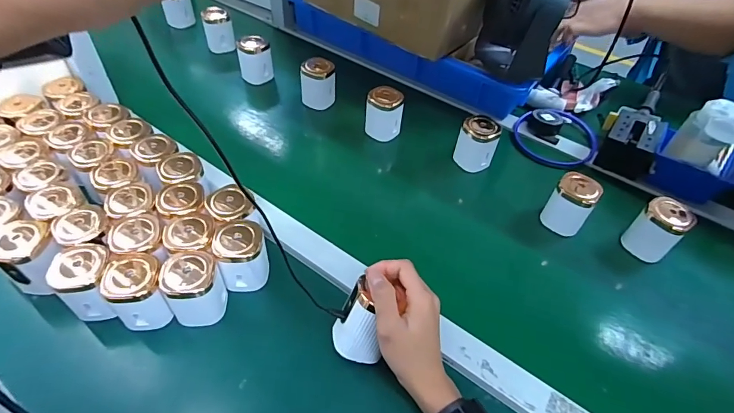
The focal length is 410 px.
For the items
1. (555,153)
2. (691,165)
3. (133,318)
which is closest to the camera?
(133,318)

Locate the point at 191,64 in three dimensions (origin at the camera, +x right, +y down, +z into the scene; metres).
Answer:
(-0.411, -0.331, 0.966)

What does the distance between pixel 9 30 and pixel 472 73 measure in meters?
0.70

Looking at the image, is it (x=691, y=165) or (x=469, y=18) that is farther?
(x=469, y=18)

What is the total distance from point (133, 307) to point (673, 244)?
670 mm

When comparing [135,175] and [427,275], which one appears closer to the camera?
[135,175]

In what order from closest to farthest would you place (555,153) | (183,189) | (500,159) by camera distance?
1. (183,189)
2. (555,153)
3. (500,159)

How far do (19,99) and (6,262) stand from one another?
11.75 inches

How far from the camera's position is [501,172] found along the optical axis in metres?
0.84

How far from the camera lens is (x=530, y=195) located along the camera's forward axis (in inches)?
31.03

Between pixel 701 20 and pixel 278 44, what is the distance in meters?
0.85

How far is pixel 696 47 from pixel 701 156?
0.29 metres

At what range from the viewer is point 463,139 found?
664 mm

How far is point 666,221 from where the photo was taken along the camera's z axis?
1.833ft

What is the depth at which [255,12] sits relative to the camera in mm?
993

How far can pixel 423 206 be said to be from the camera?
36.34 inches

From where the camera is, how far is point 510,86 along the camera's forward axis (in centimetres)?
71.3

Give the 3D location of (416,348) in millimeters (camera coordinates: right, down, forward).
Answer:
(45, 130, 378)

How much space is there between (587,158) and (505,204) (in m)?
0.17

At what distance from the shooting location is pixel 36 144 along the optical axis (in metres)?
0.54

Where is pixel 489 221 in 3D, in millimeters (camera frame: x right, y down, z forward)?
(247, 29, 832)

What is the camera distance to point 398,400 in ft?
1.36
